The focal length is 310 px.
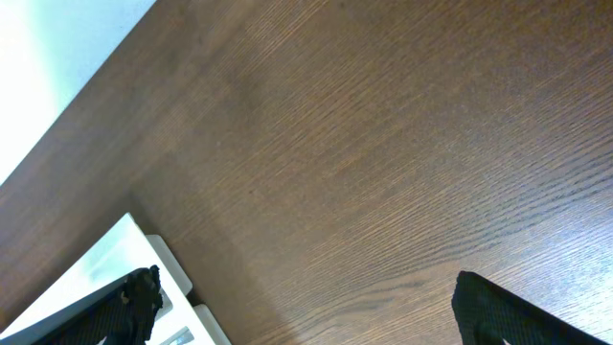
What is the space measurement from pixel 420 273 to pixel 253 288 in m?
0.182

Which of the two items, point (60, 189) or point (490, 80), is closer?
point (490, 80)

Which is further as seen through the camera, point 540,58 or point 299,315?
point 299,315

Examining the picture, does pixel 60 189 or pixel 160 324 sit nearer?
pixel 160 324

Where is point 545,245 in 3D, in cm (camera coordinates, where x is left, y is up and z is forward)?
(-20.4, -6.3, 26.0)

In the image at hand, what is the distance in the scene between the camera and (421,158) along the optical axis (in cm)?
28.5

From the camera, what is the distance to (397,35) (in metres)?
0.284

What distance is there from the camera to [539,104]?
25.3 centimetres

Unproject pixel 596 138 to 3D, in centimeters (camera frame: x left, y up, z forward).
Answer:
(-23.1, 2.6, 24.3)

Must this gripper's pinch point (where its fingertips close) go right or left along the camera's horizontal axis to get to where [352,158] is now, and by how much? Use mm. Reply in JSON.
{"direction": "right", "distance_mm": 48}

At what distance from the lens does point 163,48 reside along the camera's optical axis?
0.366 metres

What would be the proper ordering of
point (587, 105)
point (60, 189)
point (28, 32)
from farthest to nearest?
1. point (60, 189)
2. point (28, 32)
3. point (587, 105)

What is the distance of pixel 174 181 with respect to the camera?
0.376 meters

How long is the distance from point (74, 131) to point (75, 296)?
21.6 cm

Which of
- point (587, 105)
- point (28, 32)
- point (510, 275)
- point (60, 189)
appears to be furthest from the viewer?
point (60, 189)

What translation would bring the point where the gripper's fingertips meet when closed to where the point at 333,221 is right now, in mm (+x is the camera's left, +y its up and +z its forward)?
(-31, -17, 222)

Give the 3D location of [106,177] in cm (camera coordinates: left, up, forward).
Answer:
(26.2, -0.9, 41.0)

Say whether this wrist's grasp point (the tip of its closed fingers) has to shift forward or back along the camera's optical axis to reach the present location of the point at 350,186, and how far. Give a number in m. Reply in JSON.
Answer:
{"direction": "forward", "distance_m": 0.214}

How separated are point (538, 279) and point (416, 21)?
24.9 centimetres

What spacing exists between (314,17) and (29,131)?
0.424 m

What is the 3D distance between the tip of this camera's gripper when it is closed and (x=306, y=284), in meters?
0.252

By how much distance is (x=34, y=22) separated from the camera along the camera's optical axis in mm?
312

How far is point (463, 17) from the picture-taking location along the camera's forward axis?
0.266 m

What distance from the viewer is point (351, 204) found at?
1.016 feet

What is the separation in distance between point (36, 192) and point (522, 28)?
2.063ft

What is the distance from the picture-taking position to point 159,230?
1.276 ft

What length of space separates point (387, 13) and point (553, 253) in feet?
0.831
